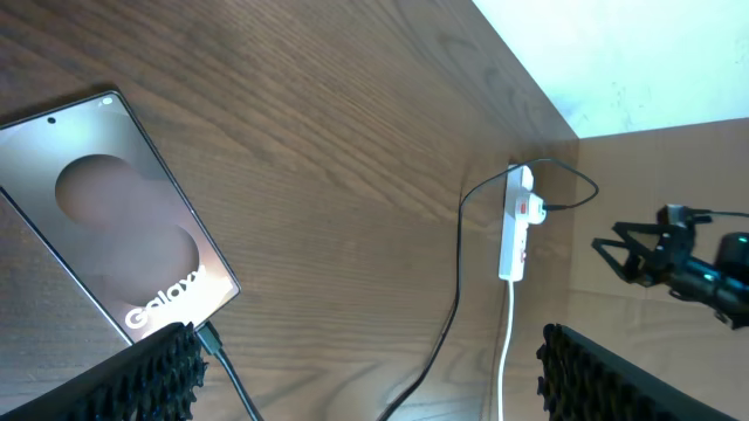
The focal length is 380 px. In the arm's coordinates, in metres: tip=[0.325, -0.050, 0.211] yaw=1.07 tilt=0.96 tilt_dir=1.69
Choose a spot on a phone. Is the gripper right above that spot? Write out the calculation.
Phone: pixel (91, 191)
Spot straight below the gripper: (116, 271)
Error right in the image ≈ -0.014 m
Error up in the image ≈ 0.049 m
Image right, in the arm's axes = (cos(yaw), sin(yaw)) = (cos(1.07), sin(1.07)) = (0.480, 0.877)
Image up, in the arm's axes = (-sin(yaw), cos(yaw)) = (-0.877, 0.480)
Move = error right × image right + error up × image up = -0.014 × (0.480, 0.877) + 0.049 × (-0.877, 0.480) = (-0.050, 0.011) m
New position = tip + move = (0.325, -0.050) + (-0.050, 0.011) = (0.275, -0.039) m
Distance to move = √((-0.050)² + 0.011²) = 0.051 m
Lined up (within 0.02 m)? 0.051 ≥ 0.02, so no
